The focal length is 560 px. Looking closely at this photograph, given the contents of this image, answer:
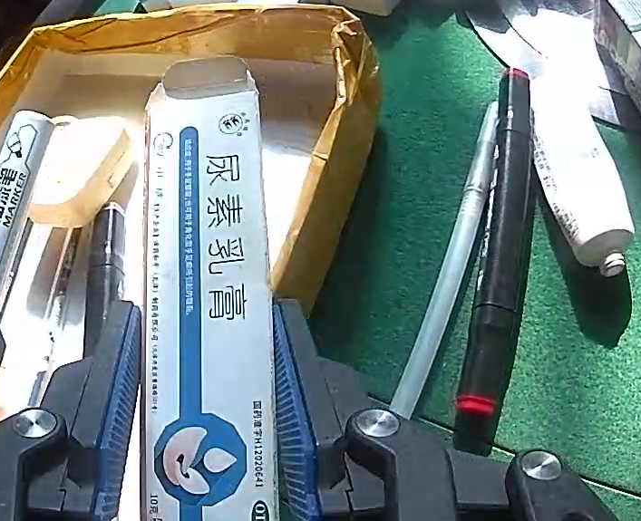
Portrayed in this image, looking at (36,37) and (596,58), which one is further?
(36,37)

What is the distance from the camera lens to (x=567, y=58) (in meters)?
0.248

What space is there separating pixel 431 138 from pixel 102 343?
191mm

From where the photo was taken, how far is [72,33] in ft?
0.972

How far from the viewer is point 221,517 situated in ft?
0.341

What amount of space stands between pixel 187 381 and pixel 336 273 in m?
0.126

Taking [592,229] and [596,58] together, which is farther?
[596,58]

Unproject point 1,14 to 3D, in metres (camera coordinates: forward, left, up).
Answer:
(0.915, 0.637, 0.494)

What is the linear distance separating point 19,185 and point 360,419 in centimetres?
12.0

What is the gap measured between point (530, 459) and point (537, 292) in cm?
13.7

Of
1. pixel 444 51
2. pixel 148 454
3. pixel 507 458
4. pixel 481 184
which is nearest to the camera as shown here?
pixel 148 454

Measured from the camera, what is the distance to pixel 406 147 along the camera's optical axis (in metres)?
0.252

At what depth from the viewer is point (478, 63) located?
0.862ft

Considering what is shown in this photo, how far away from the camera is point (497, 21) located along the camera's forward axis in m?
0.270

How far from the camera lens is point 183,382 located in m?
0.113

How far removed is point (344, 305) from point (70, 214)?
0.131m

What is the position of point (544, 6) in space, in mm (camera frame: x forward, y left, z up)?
(265, -129, 130)

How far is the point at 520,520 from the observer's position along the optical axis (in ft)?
0.235

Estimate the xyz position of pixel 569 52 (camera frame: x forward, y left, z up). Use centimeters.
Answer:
(24.9, -13.1, 9.8)

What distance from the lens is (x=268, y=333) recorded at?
116 mm

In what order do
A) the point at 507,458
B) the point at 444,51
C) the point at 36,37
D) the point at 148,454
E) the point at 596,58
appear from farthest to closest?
the point at 36,37 > the point at 444,51 > the point at 596,58 > the point at 507,458 > the point at 148,454

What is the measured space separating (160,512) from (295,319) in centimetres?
5.0

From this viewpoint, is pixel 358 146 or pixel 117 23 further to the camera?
pixel 117 23
